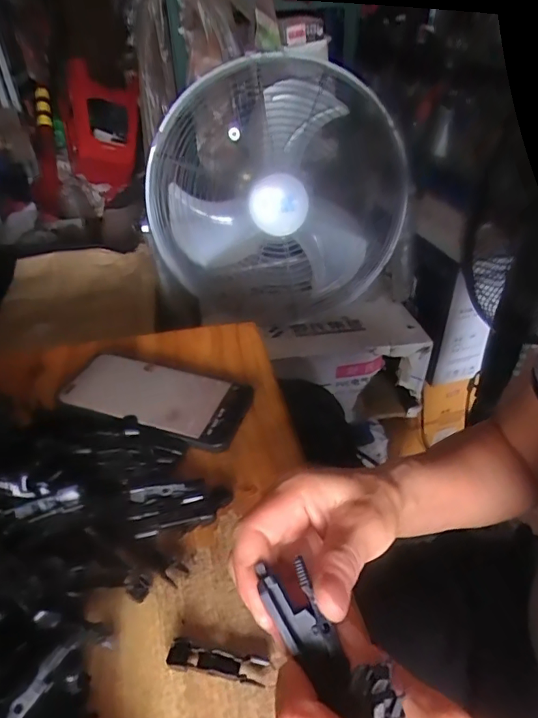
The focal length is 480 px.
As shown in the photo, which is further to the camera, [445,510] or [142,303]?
[142,303]

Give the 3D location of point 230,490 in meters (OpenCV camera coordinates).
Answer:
(-0.028, 0.096, 0.353)

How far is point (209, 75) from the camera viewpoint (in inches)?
27.13

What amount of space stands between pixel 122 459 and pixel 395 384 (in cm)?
70.6

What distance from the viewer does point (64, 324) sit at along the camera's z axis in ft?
3.60

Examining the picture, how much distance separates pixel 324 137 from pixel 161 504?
0.67 meters

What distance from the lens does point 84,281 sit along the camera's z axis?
1238mm

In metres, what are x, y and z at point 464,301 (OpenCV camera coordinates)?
(0.358, -0.106, 0.886)

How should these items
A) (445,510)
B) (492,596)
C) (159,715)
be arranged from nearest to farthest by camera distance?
1. (159,715)
2. (445,510)
3. (492,596)

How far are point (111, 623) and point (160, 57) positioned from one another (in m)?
0.66

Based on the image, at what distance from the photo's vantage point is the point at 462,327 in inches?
36.37

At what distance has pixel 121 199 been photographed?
2.21m

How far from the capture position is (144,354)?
48.3 cm

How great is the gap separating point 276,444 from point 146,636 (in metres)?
0.17

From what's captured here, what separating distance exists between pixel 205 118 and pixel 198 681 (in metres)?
0.70

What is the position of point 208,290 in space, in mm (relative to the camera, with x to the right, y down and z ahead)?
(-120, -136, 964)

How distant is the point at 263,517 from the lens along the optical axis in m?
0.24

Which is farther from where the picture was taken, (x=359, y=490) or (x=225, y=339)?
(x=225, y=339)

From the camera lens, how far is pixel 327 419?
721mm

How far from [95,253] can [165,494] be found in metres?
1.00

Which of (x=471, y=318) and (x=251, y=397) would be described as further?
(x=471, y=318)

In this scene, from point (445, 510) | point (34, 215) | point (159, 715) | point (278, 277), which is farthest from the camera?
point (34, 215)

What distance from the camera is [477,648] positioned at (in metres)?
0.36
